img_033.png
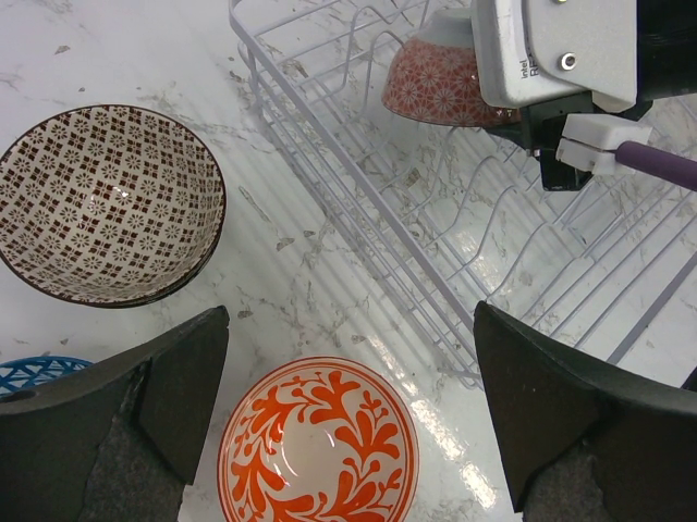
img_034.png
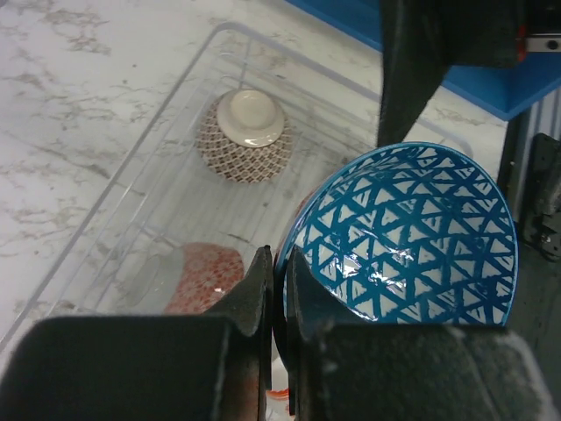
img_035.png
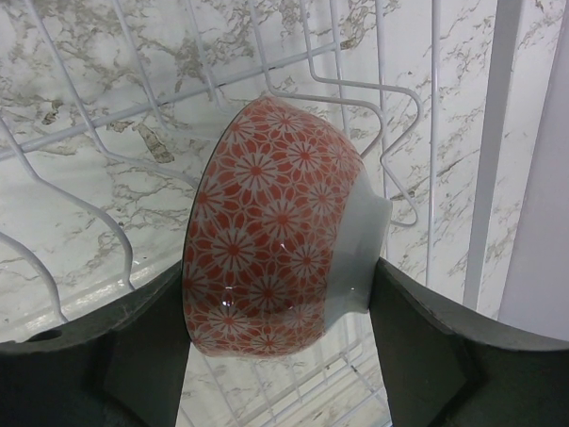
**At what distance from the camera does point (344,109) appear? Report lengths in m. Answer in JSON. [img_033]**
{"answer_m": 0.378}

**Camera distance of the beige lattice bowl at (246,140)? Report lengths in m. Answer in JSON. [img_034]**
{"answer_m": 0.361}

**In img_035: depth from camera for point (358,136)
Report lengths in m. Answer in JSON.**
{"answer_m": 0.276}

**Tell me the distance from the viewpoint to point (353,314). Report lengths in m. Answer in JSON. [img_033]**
{"answer_m": 0.326}

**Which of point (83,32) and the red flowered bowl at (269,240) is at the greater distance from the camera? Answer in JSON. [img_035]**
{"answer": "point (83,32)"}

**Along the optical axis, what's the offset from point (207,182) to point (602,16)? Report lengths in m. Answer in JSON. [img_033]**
{"answer_m": -0.123}

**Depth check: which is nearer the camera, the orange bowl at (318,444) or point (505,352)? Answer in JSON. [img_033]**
{"answer": "point (505,352)"}

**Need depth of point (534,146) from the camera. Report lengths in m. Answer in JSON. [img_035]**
{"answer_m": 0.427}

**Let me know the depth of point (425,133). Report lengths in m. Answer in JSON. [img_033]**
{"answer_m": 0.393}

